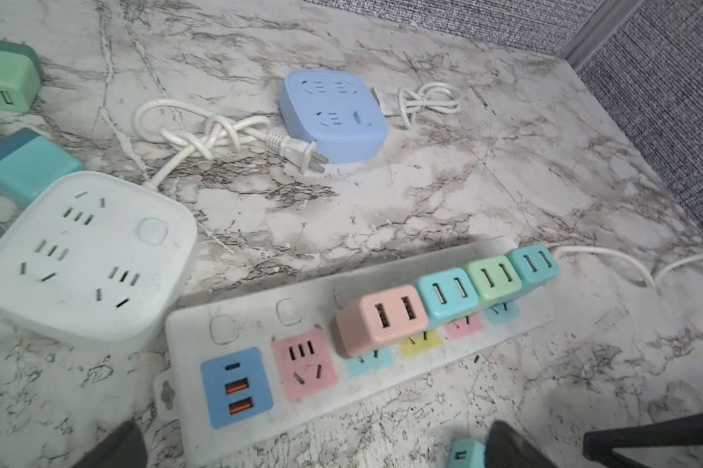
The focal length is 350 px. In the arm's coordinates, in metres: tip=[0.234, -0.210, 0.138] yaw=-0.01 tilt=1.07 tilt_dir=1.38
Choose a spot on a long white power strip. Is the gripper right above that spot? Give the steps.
Long white power strip: at (283, 311)
Where the gripper would land: (239, 460)
Offset right in the image: about 0.015 m
Offset up in the image: about 0.074 m
Image right, in the arm's axes = (cos(yaw), sin(yaw)) = (cos(-0.01), sin(-0.01)) = (1.000, -0.010)
Image up, in the arm's axes = (-sin(yaw), cos(yaw)) = (0.010, 1.000)
Move = offset right * image right + offset up * image up = 0.015 * (1.000, -0.010) + 0.074 * (0.010, 1.000) = (0.016, 0.074) m
Goal = tip + move = (0.234, -0.210) + (0.016, 0.074) = (0.250, -0.136) m
Distance to move = sqrt(0.016^2 + 0.074^2) = 0.076 m
Lined up (within 0.02 m)? 0.076 >= 0.02, so no
